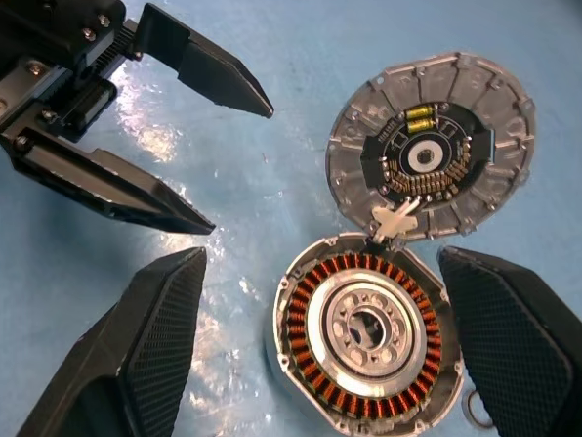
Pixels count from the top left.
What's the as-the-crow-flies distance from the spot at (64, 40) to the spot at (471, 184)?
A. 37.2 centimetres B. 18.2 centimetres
B
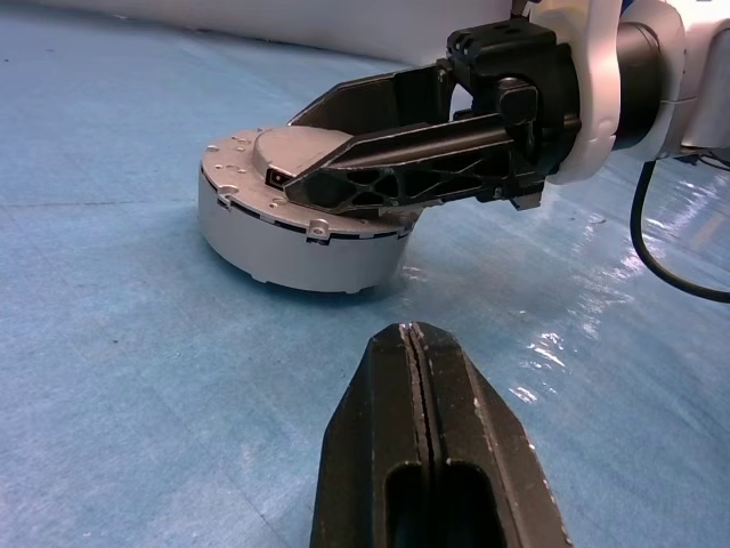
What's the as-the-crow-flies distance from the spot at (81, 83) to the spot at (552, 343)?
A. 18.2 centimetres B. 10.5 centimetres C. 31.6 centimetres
C
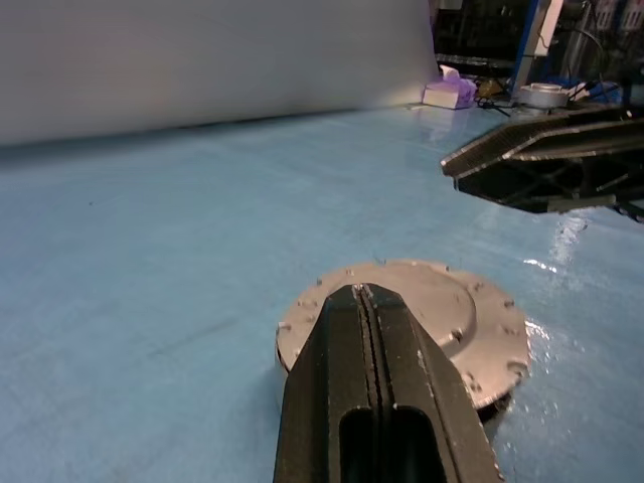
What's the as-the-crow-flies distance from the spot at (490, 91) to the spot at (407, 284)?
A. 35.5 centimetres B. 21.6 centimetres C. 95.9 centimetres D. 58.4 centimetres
C
